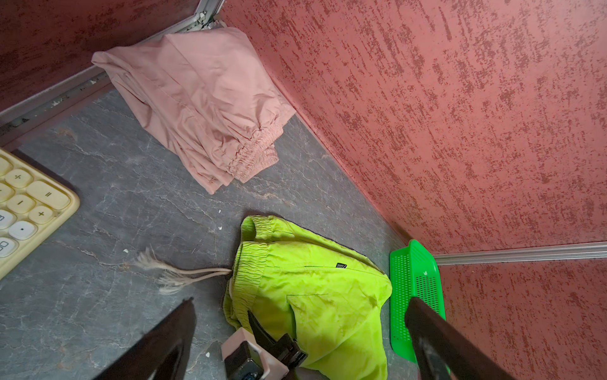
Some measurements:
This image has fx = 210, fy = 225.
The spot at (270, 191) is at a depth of 0.50m.
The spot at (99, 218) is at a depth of 0.28m.
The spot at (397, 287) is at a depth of 0.72m.
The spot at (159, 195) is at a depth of 0.34m.
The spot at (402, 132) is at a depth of 0.61m.
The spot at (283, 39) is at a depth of 0.54m.
